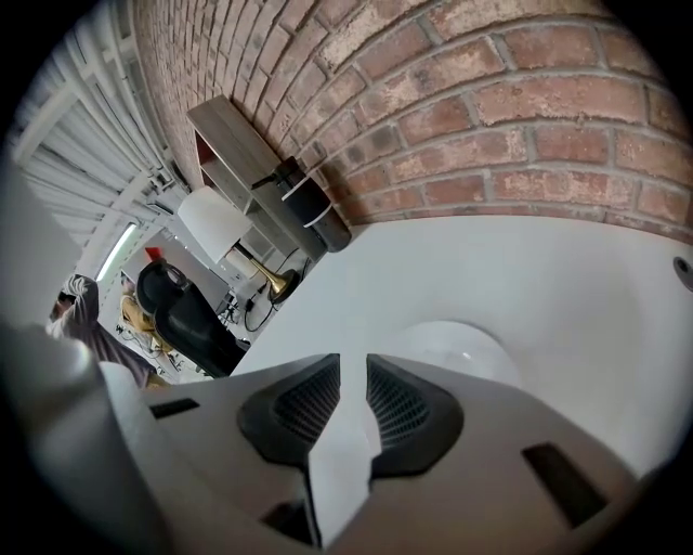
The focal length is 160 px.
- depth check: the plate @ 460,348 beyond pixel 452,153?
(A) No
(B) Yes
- (A)
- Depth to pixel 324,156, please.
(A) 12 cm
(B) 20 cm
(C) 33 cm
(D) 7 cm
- (C)
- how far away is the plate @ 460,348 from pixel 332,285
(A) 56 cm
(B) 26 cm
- (B)
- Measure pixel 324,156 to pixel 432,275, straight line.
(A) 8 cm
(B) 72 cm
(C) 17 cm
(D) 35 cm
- (D)
